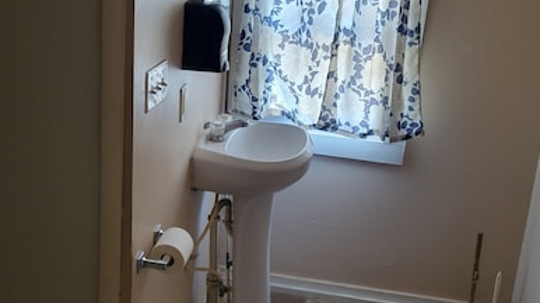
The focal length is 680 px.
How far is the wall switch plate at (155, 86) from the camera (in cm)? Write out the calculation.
Endpoints: (166, 60), (145, 112)
Physical size: about 15.9 cm
Size in pixels = sqrt((166 - 145)^2 + (112 - 60)^2) = 56 px
Distance = focal length * physical size / size in pixels = 680 * 15.9 / 56 = 193.1 cm
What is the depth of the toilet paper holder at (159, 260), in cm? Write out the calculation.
Endpoints: (157, 224), (157, 270)
Physical size: about 13.3 cm
Size in pixels = 270 - 224 = 46 px
Distance = focal length * physical size / size in pixels = 680 * 13.3 / 46 = 196.6 cm
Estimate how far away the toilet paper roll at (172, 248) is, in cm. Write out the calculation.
Endpoints: (156, 240), (192, 255)
Physical size: about 11.5 cm
Size in pixels = sqrt((192 - 156)^2 + (255 - 240)^2) = 39 px
Distance = focal length * physical size / size in pixels = 680 * 11.5 / 39 = 200.5 cm
